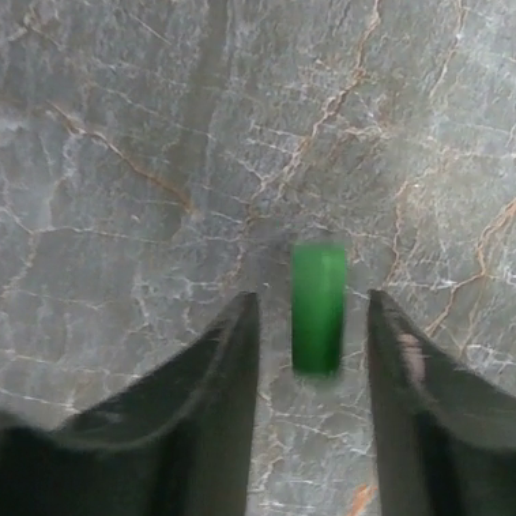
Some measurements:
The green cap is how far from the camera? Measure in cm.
14.4
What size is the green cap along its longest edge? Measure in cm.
3.2
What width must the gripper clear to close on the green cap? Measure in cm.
1.3
